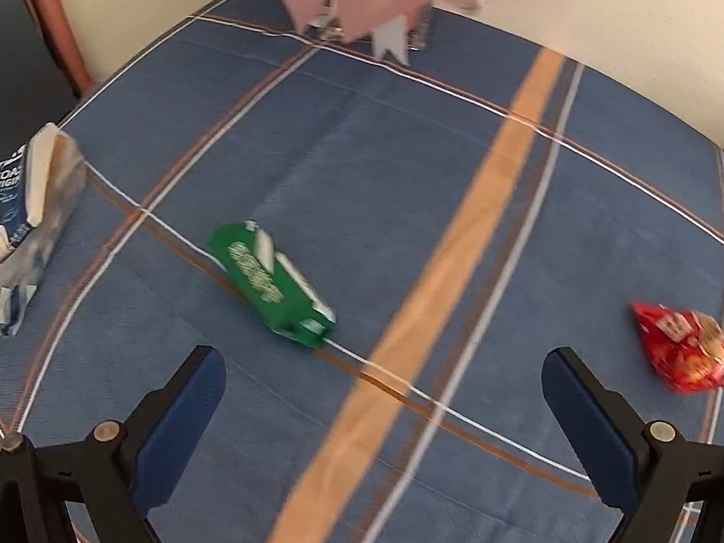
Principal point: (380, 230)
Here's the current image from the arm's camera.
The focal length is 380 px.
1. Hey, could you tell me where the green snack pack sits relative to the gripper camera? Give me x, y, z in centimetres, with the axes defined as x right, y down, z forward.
(-5.1, 2.0, 17.5)
